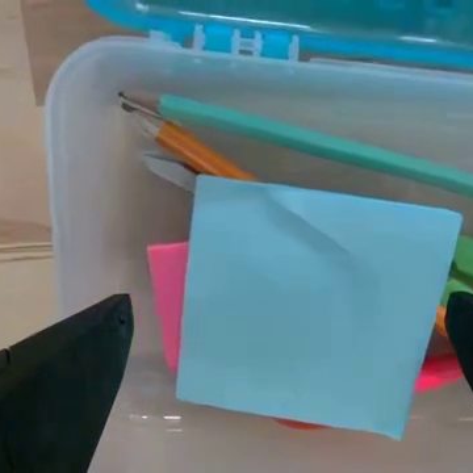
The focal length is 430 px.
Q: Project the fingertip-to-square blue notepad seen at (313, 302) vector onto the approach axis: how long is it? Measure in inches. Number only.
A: 0.7
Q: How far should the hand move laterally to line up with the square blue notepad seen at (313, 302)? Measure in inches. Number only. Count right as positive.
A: 0.3
